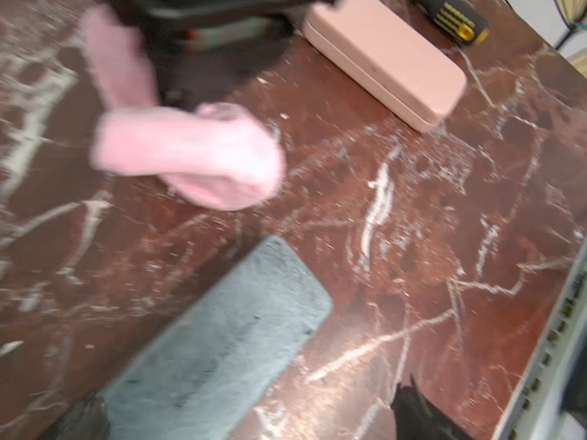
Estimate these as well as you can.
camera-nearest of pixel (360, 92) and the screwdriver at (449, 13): pixel (360, 92)
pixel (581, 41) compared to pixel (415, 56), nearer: pixel (415, 56)
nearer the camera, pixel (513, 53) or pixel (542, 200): pixel (542, 200)
